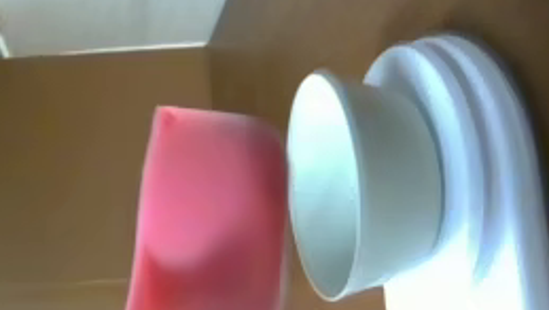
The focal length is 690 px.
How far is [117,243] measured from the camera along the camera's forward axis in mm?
1153

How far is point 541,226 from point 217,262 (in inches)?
10.17

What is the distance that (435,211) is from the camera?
13.61 inches

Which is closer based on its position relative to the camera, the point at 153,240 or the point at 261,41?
the point at 153,240

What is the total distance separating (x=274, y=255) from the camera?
110mm

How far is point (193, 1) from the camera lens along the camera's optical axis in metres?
1.047

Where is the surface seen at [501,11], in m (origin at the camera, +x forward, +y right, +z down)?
(0.367, 0.109, -0.071)

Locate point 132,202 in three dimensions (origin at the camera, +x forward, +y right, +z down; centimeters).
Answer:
(116.9, -24.6, 8.2)

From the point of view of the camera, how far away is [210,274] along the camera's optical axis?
0.342 ft

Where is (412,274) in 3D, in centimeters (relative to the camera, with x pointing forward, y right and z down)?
(38.0, 6.9, 6.2)

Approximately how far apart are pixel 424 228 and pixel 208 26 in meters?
0.879

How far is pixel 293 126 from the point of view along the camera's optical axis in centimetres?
42.4

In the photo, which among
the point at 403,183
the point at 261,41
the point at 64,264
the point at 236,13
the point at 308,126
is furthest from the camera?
the point at 64,264

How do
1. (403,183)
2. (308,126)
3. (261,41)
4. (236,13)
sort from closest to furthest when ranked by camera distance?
(403,183), (308,126), (261,41), (236,13)

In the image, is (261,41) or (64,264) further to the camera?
(64,264)

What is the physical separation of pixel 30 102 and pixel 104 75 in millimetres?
141

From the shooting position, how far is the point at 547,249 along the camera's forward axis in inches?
13.03

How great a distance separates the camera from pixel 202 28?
1174mm

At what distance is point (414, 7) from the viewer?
0.458 metres

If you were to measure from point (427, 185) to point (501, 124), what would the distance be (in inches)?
1.66

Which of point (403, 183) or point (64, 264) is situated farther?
point (64, 264)

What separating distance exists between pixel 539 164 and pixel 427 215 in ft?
0.179

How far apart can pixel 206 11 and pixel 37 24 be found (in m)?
0.275
